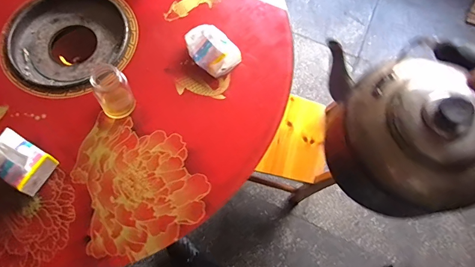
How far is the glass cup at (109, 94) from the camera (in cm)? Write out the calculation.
Endpoints: (101, 64), (123, 118)
Real size ≈ 13.0 cm
Size in pixels = √((123 − 101)² + (118 − 64)²) = 58 px
Focal length ≈ 350 px
Distance = focal length × real size ÷ size in pixels = 350 × 13.0 ÷ 58 = 78.4 cm
